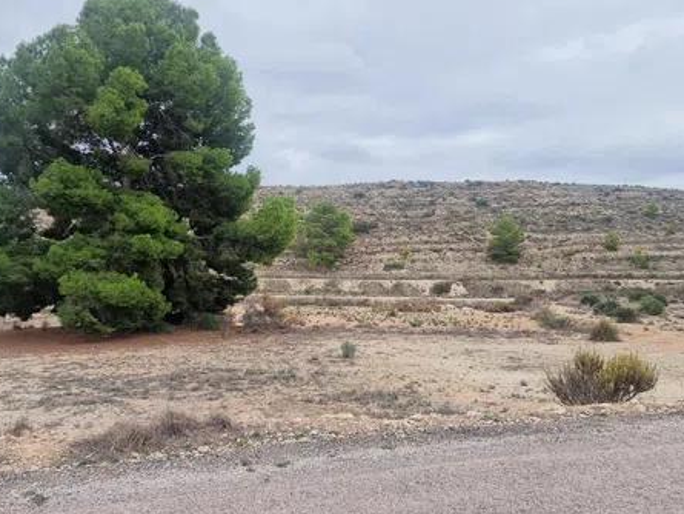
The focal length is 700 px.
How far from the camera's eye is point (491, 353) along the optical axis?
17.5 m

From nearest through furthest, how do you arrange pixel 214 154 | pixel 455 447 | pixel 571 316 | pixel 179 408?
pixel 455 447
pixel 179 408
pixel 214 154
pixel 571 316

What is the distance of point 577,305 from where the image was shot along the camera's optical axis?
123 ft

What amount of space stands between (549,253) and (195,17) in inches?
1858

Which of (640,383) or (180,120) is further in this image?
(180,120)

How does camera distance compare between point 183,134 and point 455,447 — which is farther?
point 183,134

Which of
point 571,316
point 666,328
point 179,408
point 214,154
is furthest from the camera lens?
point 571,316

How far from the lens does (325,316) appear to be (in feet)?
94.7

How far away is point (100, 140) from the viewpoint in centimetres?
2091

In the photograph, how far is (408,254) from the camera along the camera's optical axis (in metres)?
65.2

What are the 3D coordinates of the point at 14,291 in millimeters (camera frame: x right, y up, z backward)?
(-9661, -1020, -20264)

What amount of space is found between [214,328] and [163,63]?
814 cm

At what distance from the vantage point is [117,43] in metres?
20.6

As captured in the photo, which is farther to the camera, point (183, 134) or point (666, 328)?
point (666, 328)

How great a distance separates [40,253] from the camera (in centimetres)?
2052

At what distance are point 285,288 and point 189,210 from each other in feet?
89.8

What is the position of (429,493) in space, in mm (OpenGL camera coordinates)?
(618, -1670, -4941)

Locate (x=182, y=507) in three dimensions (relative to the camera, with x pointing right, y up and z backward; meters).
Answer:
(-1.08, -1.69, -4.67)

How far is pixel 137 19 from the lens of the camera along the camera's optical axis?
70.3 feet

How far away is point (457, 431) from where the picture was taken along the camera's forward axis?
265 inches

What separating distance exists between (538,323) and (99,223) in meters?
15.7

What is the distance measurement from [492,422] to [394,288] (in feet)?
127

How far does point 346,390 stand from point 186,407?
282cm
